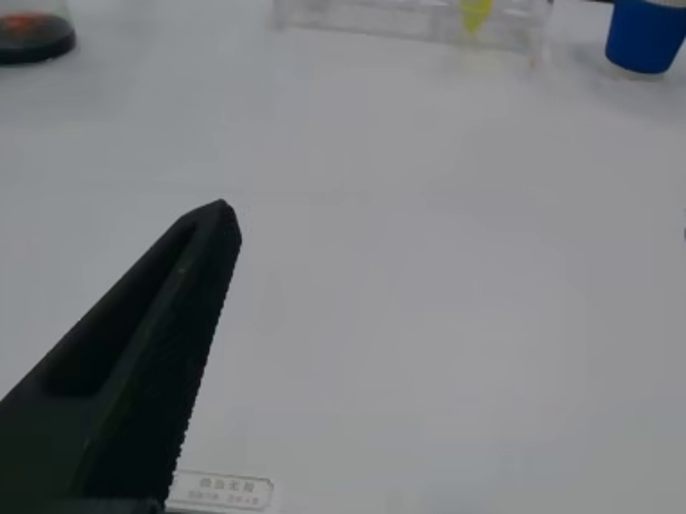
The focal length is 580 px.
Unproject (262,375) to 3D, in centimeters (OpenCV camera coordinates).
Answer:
(-3.4, 5.2, 26.5)

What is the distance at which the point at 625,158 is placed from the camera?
0.390 metres

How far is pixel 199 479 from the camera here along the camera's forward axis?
0.231 m

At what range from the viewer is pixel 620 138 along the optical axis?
40.7cm

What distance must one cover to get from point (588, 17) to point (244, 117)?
0.387 m

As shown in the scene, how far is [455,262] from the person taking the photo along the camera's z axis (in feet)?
1.038

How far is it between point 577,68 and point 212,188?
0.333 metres

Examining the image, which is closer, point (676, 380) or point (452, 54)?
point (676, 380)

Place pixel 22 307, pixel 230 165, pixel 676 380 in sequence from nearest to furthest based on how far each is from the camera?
pixel 676 380 < pixel 22 307 < pixel 230 165

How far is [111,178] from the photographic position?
1.194ft

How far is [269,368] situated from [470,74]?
0.317 metres

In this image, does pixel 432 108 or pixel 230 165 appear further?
pixel 432 108

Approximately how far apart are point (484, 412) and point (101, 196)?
24.7cm

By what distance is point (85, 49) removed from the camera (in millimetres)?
482

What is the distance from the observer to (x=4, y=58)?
451mm

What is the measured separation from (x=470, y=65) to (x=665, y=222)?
0.222 metres

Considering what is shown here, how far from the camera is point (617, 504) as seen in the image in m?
0.220

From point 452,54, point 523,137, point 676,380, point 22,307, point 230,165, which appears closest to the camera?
point 676,380

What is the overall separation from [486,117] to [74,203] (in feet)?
0.910

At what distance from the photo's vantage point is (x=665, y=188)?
36.5cm

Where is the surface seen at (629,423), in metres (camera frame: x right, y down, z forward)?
(0.127, 0.074, 0.244)

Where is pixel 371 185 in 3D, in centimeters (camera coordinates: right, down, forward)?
(1.9, -4.5, 36.4)
